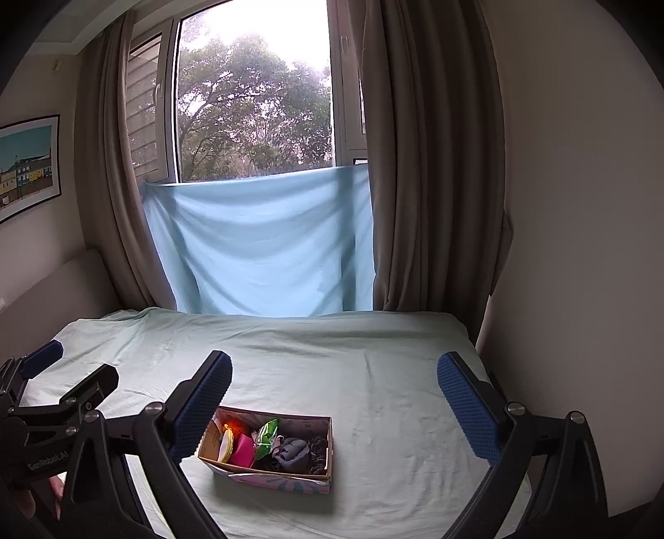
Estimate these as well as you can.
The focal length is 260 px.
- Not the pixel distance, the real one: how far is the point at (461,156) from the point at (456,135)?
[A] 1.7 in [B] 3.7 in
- B
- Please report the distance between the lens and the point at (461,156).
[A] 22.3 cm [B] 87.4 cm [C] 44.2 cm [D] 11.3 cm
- B
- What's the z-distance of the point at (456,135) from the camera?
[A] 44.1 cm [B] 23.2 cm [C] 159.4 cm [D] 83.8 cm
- D
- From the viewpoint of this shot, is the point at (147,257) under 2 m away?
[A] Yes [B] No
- A
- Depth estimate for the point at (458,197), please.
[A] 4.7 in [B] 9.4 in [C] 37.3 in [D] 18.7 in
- C
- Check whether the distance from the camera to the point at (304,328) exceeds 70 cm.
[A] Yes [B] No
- A
